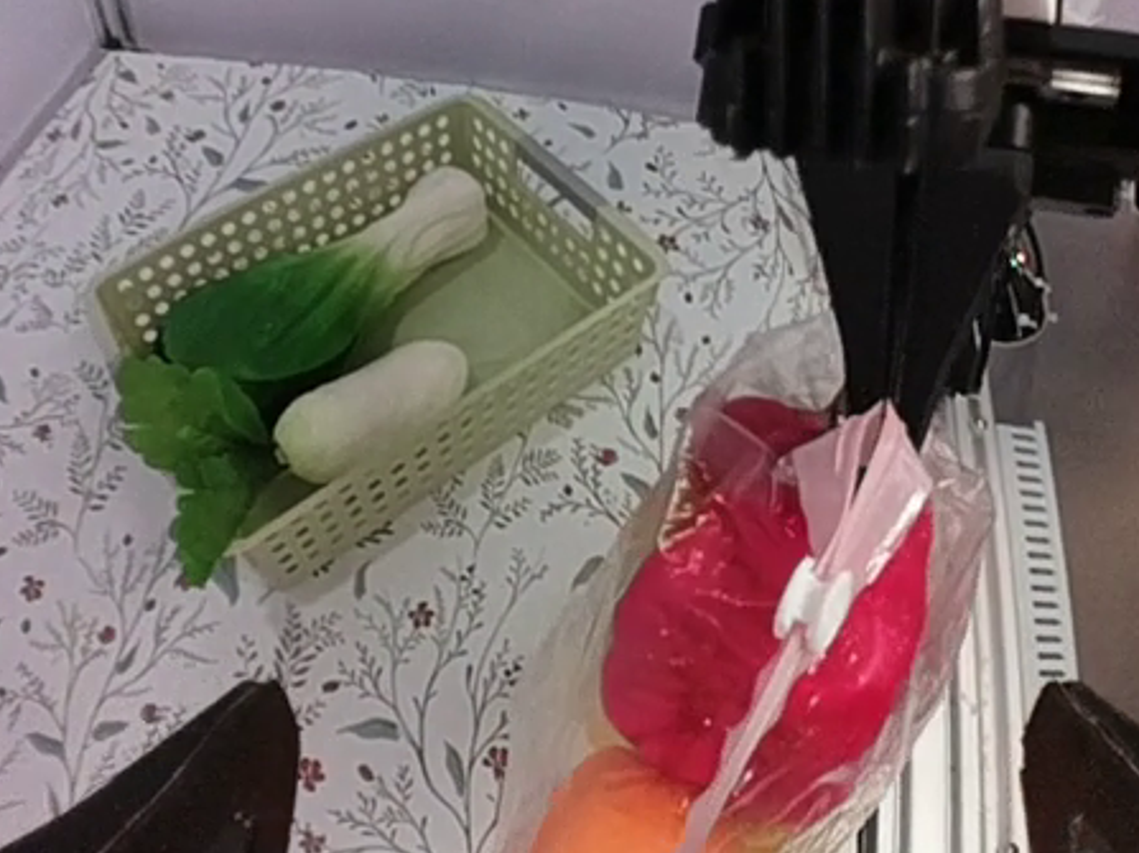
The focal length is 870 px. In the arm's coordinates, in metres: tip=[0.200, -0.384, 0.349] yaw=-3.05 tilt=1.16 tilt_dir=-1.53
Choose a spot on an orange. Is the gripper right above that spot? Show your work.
Orange: at (617, 821)
Going straight down, the gripper lands at: (605, 822)
Gap right in the image ≈ 0.003 m
Gap up in the image ≈ 0.000 m
Image right, in the arm's axes = (cos(yaw), sin(yaw)) = (cos(-3.05), sin(-3.05)) = (-0.996, -0.091)
Image up, in the arm's axes = (-sin(yaw), cos(yaw)) = (0.091, -0.996)
Move = gap right * image right + gap up * image up = 0.003 * (-0.996, -0.091) + 0.000 * (0.091, -0.996) = (-0.003, 0.000) m
Target = tip + move = (0.200, -0.384) + (-0.003, 0.000) = (0.197, -0.384) m
Distance to move = sqrt((-0.003)^2 + 0.000^2) = 0.003 m
Lined up (within 0.02 m)? 0.003 < 0.02, so yes
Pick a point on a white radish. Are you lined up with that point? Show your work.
White radish: at (345, 421)
Going straight down, the gripper lands at: (605, 822)
Gap right in the image ≈ -0.127 m
Gap up in the image ≈ 0.207 m
Image right, in the arm's axes = (cos(yaw), sin(yaw)) = (cos(-3.05), sin(-3.05)) = (-0.996, -0.091)
Image up, in the arm's axes = (-sin(yaw), cos(yaw)) = (0.091, -0.996)
Move = gap right * image right + gap up * image up = -0.127 * (-0.996, -0.091) + 0.207 * (0.091, -0.996) = (0.145, -0.195) m
Target = tip + move = (0.200, -0.384) + (0.145, -0.195) = (0.345, -0.579) m
Distance to move = sqrt(0.145^2 + (-0.195)^2) = 0.243 m
Lined up (within 0.02 m)? 0.243 >= 0.02, so no
